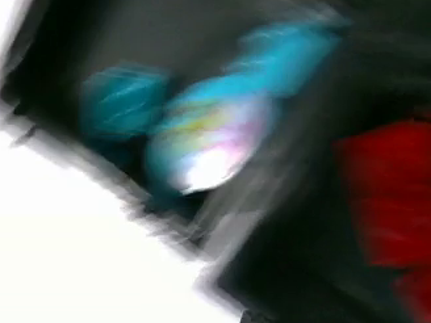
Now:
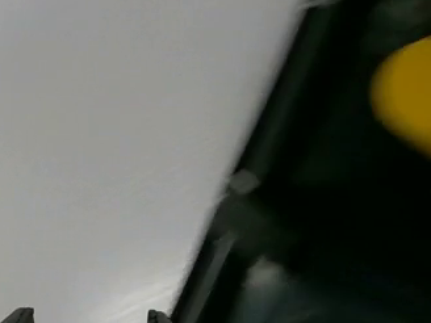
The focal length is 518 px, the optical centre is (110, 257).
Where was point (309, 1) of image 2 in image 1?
out of view
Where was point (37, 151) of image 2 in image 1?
out of view
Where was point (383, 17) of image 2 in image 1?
out of view
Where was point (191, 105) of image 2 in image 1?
out of view
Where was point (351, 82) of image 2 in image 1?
out of view
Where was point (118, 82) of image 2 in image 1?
out of view
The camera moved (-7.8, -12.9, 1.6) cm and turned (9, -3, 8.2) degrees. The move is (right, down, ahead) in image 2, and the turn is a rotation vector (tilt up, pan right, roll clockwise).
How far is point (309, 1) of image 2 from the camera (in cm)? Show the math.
In image 1: out of view, so can't triangulate
Depth by eye: about 23.0 cm
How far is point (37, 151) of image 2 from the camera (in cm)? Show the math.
In image 1: out of view, so can't triangulate
Depth by eye: about 36.4 cm
